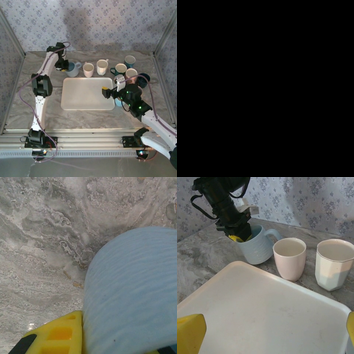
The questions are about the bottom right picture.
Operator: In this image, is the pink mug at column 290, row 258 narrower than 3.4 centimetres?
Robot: No
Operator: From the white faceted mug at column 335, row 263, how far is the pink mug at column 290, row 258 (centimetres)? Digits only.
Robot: 9.6
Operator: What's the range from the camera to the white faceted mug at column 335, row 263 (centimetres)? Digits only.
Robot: 28.9
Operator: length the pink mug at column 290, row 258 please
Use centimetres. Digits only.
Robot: 11.6
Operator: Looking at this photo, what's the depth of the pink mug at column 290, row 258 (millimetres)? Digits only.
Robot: 326
